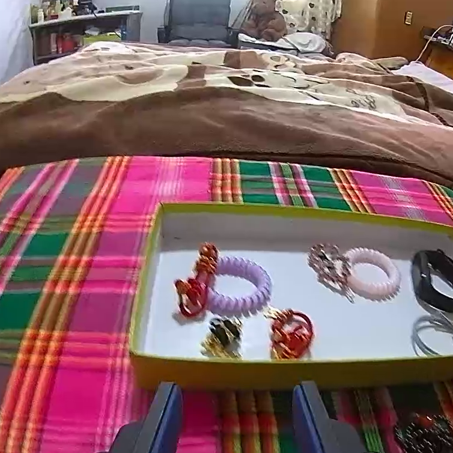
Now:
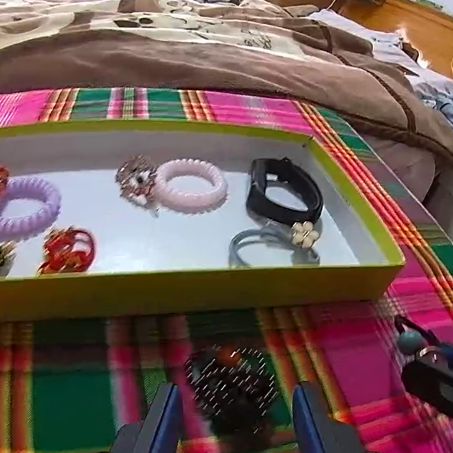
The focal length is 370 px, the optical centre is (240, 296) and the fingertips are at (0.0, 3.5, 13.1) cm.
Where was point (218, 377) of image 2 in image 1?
[420, 436]
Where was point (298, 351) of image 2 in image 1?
out of view
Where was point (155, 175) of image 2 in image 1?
[349, 266]
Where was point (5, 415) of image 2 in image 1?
out of view
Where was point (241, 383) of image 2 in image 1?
[443, 441]
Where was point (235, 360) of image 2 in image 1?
[432, 423]
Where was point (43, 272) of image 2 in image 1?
[278, 352]
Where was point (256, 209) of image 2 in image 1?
[424, 298]
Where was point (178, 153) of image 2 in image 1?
[354, 241]
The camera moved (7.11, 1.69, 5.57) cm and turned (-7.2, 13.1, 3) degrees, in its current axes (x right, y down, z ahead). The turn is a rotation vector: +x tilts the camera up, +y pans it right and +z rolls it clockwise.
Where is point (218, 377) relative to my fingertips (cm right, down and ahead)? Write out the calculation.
In image 1: (420, 436)
Lens distortion: too large to triangulate
Depth ≈ 14.9 cm
Right of the camera = (x − centre x) × depth / focal length = (218 − 240) × 14.9 / 370 = -0.9 cm
Down from the camera = (y − centre y) × depth / focal length = (377 − 296) × 14.9 / 370 = 3.3 cm
Offset = (right, down, depth) − fingertips = (-0.9, 3.3, 14.9) − (0.0, 3.5, 13.1) = (-0.9, -0.2, 1.8) cm
Is that point where the fingertips would close? no
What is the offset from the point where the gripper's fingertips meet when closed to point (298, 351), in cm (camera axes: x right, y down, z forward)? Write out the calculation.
In image 1: out of view, so can't triangulate
Depth ≈ 18.3 cm
Right of the camera = (x − centre x) × depth / focal length = (298 − 240) × 18.3 / 370 = 2.9 cm
Down from the camera = (y − centre y) × depth / focal length = (351 − 296) × 18.3 / 370 = 2.7 cm
Offset = (right, down, depth) − fingertips = (2.9, 2.7, 18.3) − (0.0, 3.5, 13.1) = (2.9, -0.8, 5.2) cm
Is that point where the fingertips would close? no
